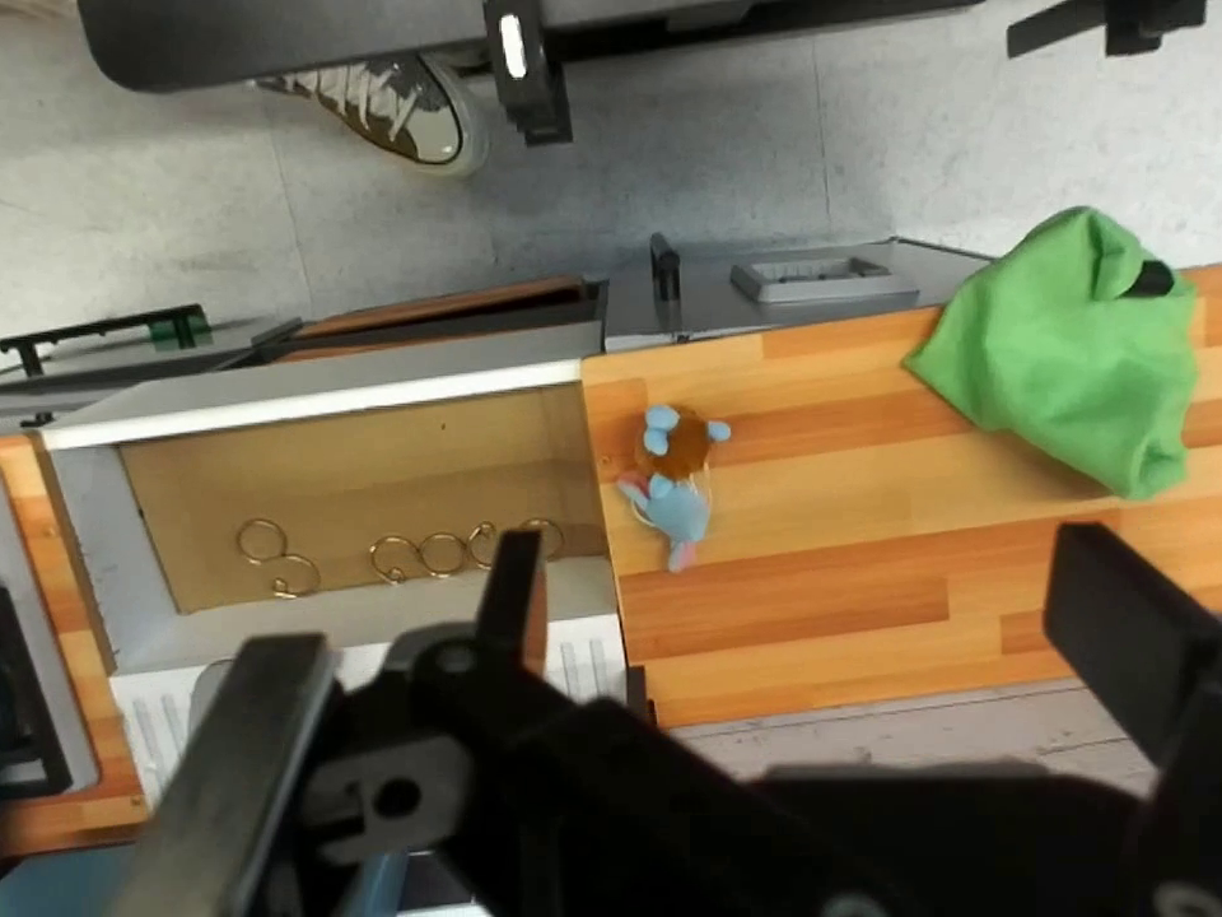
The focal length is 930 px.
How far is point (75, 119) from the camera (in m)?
1.094
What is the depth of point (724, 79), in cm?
106.1
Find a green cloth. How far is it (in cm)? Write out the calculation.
Position in the image: (1074, 357)
Edge pixels: (979, 271), (1183, 430)
Span in pixels = sqrt((1183 - 979)**2 + (430 - 271)**2) = 259 px
Actual span ~ 13.5 cm
Distance = focal length * actual span / span in pixels = 930 * 13.5 / 259 = 48.5 cm
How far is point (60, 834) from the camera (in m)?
0.625
